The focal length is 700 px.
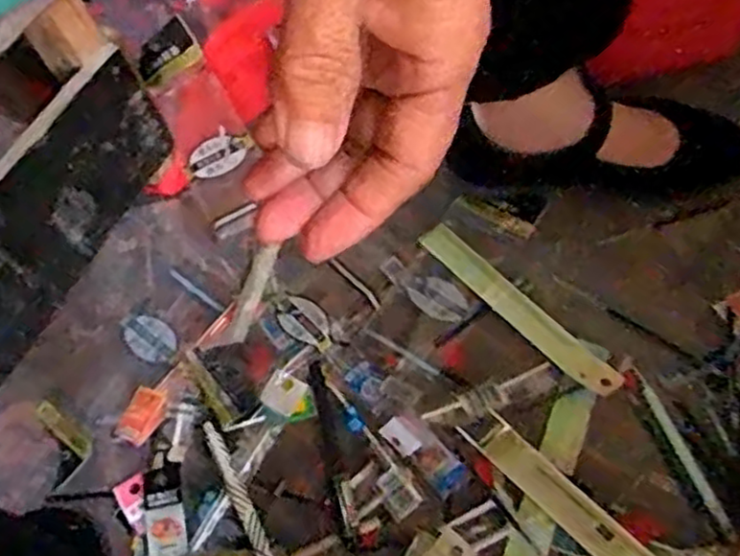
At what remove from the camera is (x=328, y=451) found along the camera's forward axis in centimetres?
47.7

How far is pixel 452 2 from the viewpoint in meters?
0.168

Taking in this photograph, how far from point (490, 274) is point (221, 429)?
0.224 meters

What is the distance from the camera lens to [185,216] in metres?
0.573

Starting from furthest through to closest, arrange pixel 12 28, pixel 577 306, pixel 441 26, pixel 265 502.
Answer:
1. pixel 577 306
2. pixel 265 502
3. pixel 12 28
4. pixel 441 26

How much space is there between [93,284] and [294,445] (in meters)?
0.215

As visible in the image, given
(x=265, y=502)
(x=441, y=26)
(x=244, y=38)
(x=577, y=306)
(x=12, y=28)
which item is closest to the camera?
(x=441, y=26)

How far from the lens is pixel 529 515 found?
1.483 feet

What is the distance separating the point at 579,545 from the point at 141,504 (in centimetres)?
28.4

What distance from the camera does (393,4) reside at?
17.1cm

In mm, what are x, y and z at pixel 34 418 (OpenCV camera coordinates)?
(-241, 101, 505)

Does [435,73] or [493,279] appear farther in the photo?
[493,279]

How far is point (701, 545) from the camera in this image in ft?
1.433

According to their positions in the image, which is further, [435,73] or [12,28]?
[12,28]

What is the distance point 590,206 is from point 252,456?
1.026 ft

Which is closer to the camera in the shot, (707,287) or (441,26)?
(441,26)

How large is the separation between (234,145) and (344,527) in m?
0.304

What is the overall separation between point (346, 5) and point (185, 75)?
1.455 ft

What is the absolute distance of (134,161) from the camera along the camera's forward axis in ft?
1.671

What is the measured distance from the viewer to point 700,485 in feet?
1.504

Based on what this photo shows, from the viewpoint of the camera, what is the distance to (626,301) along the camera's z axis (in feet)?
1.702

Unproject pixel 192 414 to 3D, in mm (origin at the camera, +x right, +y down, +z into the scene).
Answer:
(-124, 95, 489)

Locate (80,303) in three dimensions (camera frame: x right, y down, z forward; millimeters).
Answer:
(-227, 20, 551)
